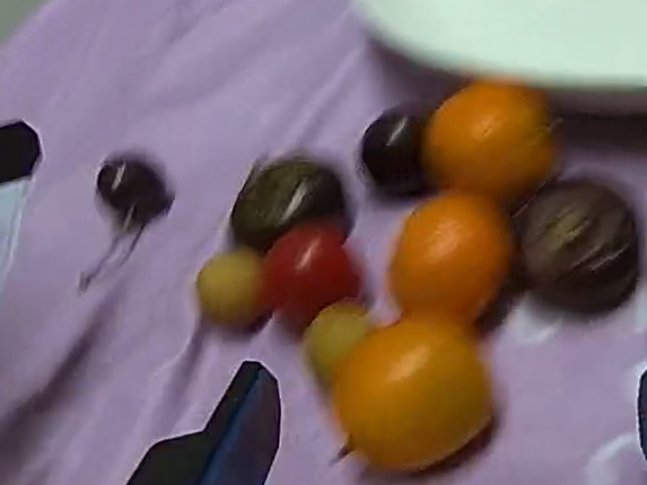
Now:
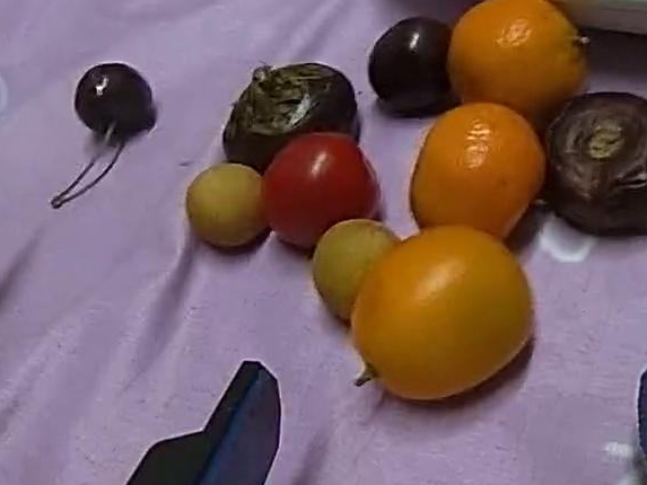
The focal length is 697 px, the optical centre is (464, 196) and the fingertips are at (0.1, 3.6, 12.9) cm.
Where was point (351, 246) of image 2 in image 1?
[337, 331]
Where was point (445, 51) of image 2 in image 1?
[420, 145]
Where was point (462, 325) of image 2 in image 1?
[432, 399]
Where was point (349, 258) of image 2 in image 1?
[335, 342]
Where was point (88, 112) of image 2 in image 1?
[109, 199]
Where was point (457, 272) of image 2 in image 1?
[419, 360]
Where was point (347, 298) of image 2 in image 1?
[333, 377]
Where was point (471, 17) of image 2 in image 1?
[445, 110]
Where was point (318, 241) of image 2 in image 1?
[310, 325]
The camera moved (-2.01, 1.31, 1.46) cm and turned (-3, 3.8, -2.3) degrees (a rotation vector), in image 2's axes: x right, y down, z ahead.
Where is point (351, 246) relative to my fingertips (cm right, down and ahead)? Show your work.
Same point in image 1: (337, 331)
Lens distortion: small
With the camera's turn undone = (337, 331) rotated by (3, -3.8, 2.3) degrees = (285, 289)
Parallax in x = 285 − 351 = -66 px
Pixels from centre = 285 − 464 = -179 px
Depth = (focal length × move right − pixels from centre × move ahead) / parallax = (697 × (-2.01) − (-179) × 1.46) / (-66) = (-1400.97 − (-261.34)) / (-66) = -1139.63 / (-66) = 17.3 cm
Right of the camera = (x − centre x) × depth / focal length = (351 − 464) × 17.3 / 697 = -2.8 cm
Down from the camera = (y − centre y) × depth / focal length = (246 − 196) × 17.3 / 697 = 1.2 cm
Offset = (right, down, depth) − fingertips = (-2.8, 1.2, 17.3) − (0.1, 3.6, 12.9) = (-2.9, -2.4, 4.4) cm
Would closing now pinch that exact spot? no
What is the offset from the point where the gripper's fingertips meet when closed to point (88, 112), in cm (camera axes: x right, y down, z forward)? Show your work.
Same point in image 1: (109, 199)
Lens distortion: too large to triangulate
Depth ≈ 23.1 cm
Right of the camera ≈ -14.0 cm
Down from the camera ≈ -3.1 cm
Offset = (right, down, depth) − fingertips = (-14.0, -3.1, 23.1) − (0.1, 3.6, 12.9) = (-14.1, -6.7, 10.2) cm
Would closing now pinch that exact spot? no
